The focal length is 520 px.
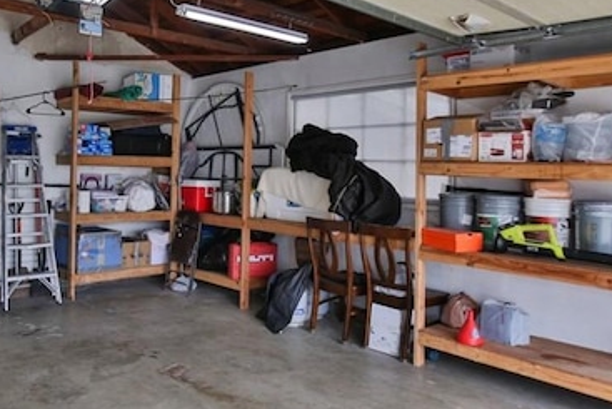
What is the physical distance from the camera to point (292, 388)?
11.7 feet

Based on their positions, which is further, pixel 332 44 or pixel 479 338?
pixel 332 44

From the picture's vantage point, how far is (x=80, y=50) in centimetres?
610

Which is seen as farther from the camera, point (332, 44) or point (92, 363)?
point (332, 44)

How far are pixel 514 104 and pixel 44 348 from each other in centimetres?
396

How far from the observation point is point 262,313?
521 centimetres

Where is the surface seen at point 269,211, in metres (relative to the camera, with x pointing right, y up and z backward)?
(-0.41, -0.06, -5.56)

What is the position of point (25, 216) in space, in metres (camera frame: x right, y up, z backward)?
(-3.05, -0.13, -5.35)

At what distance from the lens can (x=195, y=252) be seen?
589cm

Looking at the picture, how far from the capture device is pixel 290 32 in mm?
4400

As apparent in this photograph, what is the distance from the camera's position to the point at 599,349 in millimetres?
3893

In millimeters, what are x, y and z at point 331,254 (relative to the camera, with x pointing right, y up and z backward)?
(213, -455, -4930)

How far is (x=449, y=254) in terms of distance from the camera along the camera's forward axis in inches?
151

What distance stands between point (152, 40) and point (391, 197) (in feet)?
13.0

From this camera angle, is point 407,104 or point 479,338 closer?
point 479,338

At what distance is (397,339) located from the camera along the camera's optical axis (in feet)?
14.1

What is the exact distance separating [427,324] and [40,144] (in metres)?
4.81

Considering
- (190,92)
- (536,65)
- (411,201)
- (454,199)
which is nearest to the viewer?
(536,65)

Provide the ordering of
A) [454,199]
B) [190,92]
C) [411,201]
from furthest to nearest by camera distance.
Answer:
1. [190,92]
2. [411,201]
3. [454,199]

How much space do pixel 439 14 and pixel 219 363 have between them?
2926 mm

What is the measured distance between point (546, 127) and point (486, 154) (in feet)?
1.30

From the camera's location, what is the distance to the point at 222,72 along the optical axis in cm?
678

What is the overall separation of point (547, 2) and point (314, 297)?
9.67 feet
